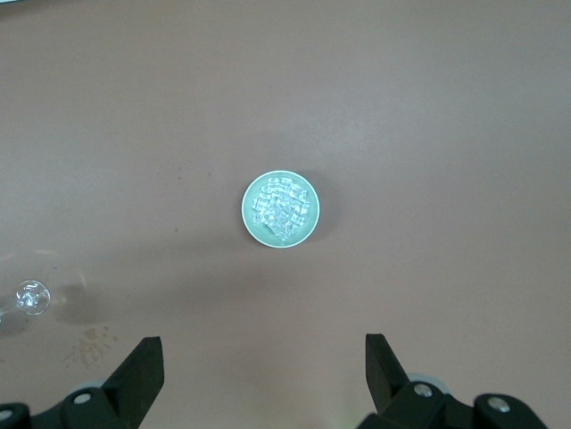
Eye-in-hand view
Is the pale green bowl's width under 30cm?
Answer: yes
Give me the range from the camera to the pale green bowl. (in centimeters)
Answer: 62.3cm
